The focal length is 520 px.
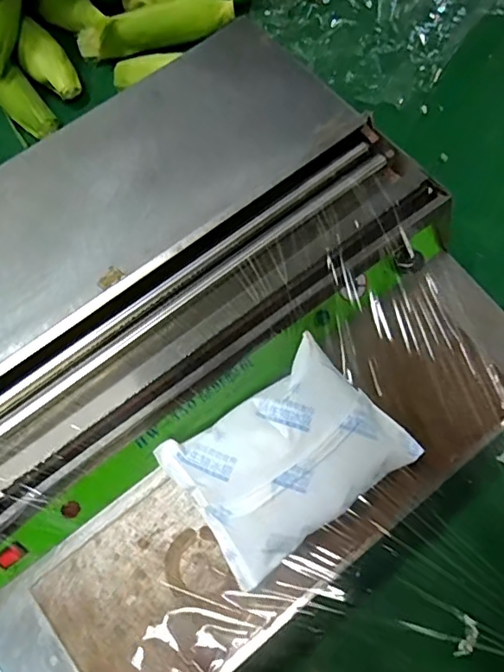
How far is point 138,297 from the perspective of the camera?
0.407 meters

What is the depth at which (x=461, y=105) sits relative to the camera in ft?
2.277

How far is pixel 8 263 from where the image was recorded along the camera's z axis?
0.414m

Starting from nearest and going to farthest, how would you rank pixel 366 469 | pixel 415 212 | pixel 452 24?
pixel 366 469
pixel 415 212
pixel 452 24

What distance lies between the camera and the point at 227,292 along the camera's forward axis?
15.81 inches

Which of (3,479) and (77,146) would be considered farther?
(77,146)

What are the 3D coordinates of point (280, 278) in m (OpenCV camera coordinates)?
(0.022, -0.044, 0.398)

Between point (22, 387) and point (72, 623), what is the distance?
17.3 centimetres

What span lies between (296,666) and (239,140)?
1.396ft

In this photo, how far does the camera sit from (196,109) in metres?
0.478

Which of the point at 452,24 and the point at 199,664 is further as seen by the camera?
the point at 452,24

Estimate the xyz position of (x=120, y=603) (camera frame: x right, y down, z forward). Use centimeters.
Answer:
(-9.5, 19.3, 37.4)

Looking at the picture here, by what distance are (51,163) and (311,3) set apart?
1.571 ft

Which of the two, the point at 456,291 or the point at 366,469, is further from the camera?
the point at 456,291

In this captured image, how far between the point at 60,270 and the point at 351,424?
0.824 feet

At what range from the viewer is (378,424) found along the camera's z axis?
0.380 m

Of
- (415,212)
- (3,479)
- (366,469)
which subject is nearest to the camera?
(3,479)

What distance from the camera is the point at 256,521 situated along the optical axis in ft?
1.157

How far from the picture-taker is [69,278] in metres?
0.406

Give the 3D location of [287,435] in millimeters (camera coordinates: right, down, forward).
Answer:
(24, 67, 351)

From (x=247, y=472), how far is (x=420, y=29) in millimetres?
675

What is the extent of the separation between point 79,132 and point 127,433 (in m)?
0.279

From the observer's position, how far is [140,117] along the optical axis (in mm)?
471
